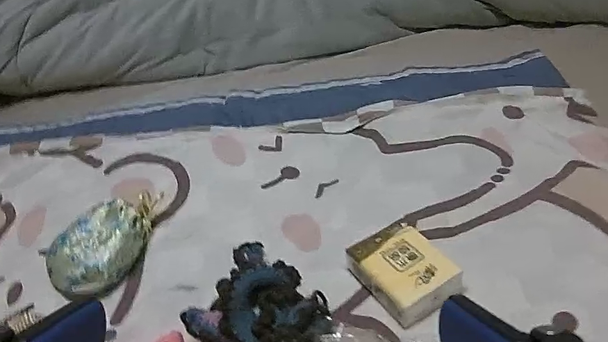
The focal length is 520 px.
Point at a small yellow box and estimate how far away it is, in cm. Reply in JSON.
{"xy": [408, 272], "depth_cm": 33.6}
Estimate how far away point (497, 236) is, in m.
0.372
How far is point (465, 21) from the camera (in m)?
0.685
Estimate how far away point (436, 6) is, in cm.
67.0
